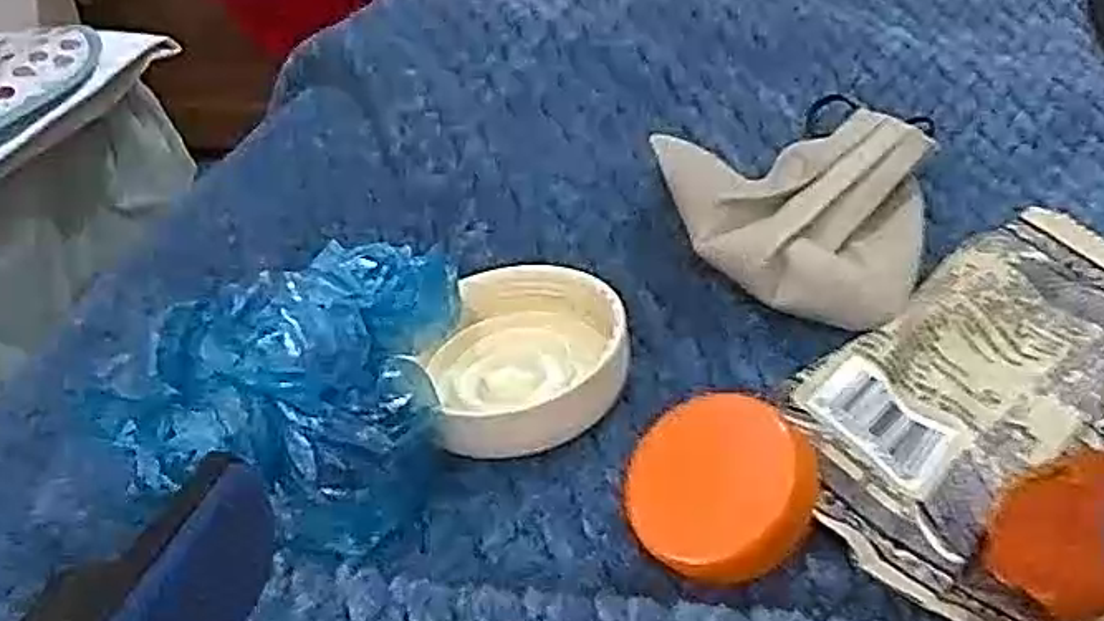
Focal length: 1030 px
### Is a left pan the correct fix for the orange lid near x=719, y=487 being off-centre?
No.

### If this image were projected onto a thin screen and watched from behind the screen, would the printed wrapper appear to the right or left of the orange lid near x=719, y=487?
Left.

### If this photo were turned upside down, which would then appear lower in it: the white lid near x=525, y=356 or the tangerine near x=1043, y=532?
The white lid.

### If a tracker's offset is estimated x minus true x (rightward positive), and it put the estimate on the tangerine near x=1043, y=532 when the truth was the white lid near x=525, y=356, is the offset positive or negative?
Positive.

